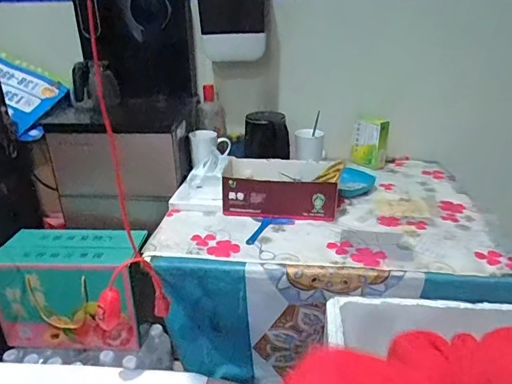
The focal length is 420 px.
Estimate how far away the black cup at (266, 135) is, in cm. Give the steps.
Edge pixels: (266, 110), (266, 158)
Actual size ≈ 13.0 cm
Size in pixels = 158 - 110 = 48 px
Depth = focal length · actual size / size in pixels = 420 · 13.0 / 48 = 113.8 cm
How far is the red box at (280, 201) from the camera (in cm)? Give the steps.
Edge pixels: (222, 196), (338, 202)
Actual size ≈ 26.0 cm
Size in pixels = √((338 - 222)² + (202 - 196)²) = 116 px
Depth = focal length · actual size / size in pixels = 420 · 26.0 / 116 = 94.1 cm
